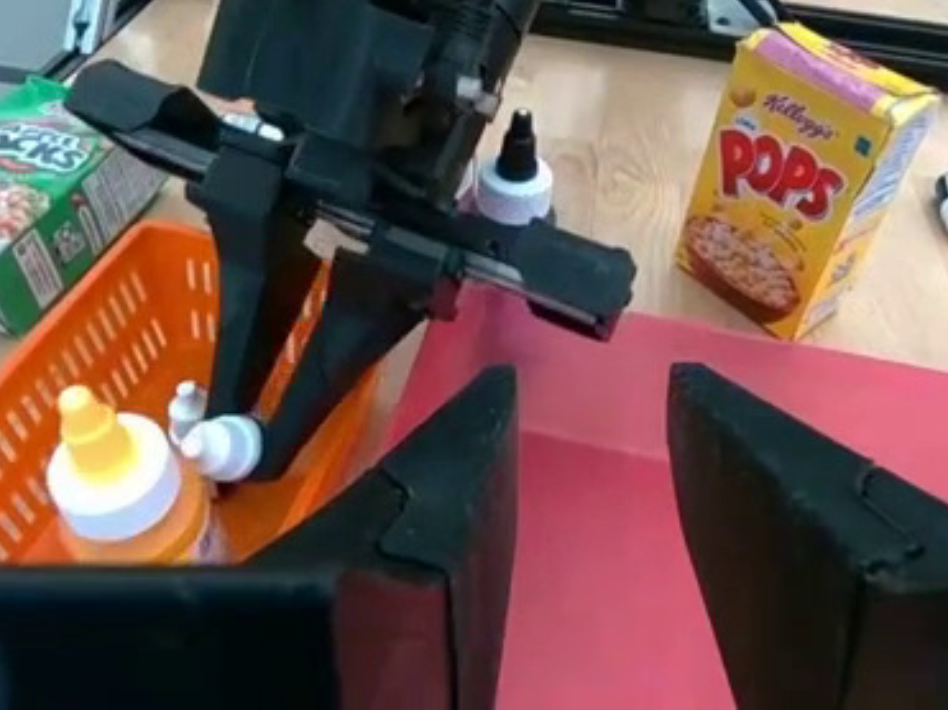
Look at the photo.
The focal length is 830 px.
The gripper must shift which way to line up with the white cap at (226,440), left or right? left
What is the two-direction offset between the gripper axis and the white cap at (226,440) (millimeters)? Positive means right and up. (-92, -76)
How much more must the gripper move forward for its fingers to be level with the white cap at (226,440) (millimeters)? 105
